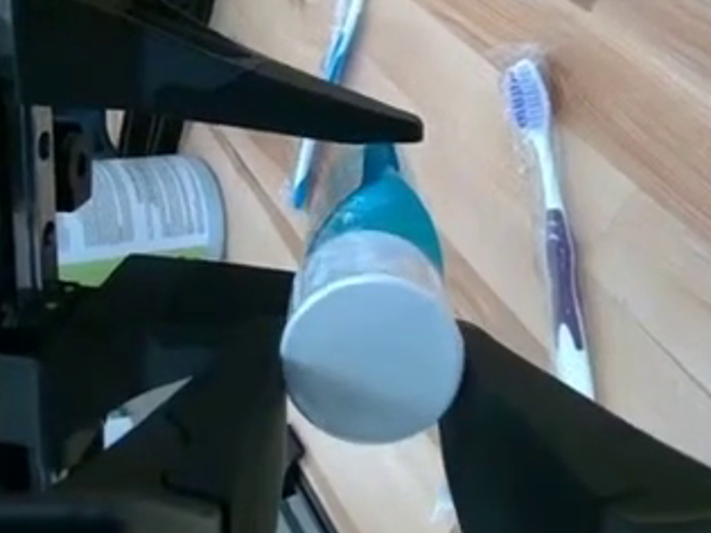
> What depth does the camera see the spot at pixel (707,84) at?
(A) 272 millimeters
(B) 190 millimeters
(A)
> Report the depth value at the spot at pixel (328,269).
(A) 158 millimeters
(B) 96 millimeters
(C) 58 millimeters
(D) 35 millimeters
(B)
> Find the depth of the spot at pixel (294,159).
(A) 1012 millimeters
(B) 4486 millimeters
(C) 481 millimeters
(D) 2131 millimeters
(C)
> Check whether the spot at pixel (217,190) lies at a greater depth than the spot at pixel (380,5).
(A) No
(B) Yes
(B)
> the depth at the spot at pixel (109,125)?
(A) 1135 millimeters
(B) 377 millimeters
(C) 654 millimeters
(C)
